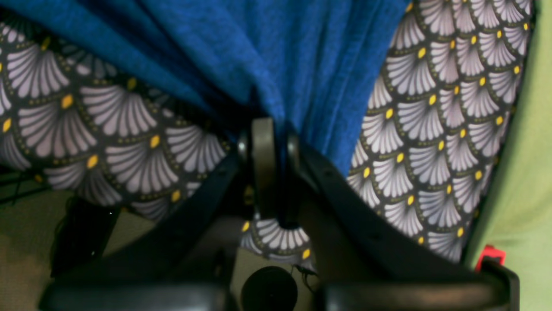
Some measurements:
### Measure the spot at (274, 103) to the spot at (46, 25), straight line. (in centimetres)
9.9

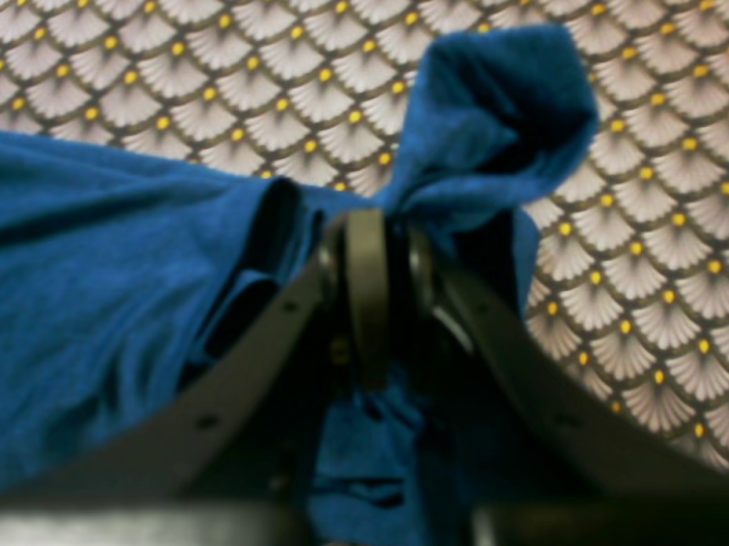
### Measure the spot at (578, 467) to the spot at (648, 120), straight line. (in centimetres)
22.6

